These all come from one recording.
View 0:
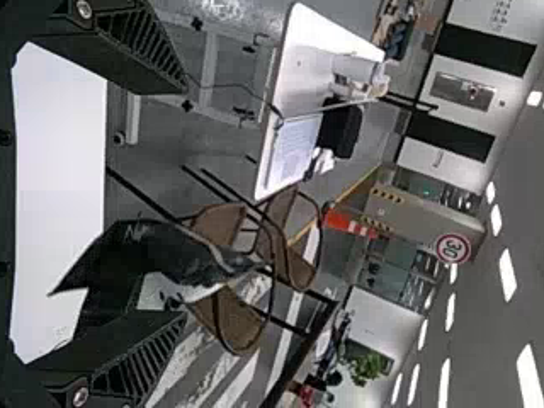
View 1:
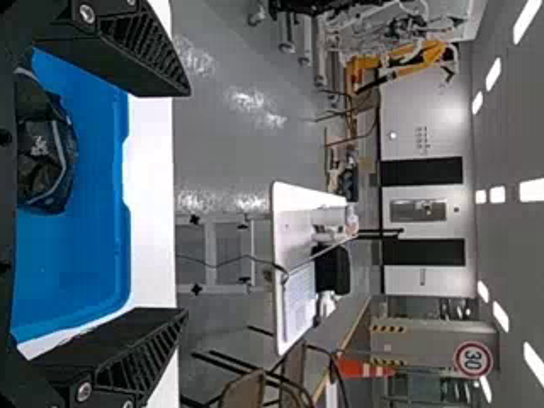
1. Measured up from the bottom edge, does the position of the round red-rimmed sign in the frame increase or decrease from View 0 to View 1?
decrease
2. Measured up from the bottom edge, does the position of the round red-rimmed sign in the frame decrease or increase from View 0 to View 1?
decrease
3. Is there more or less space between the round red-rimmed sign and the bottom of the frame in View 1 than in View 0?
less
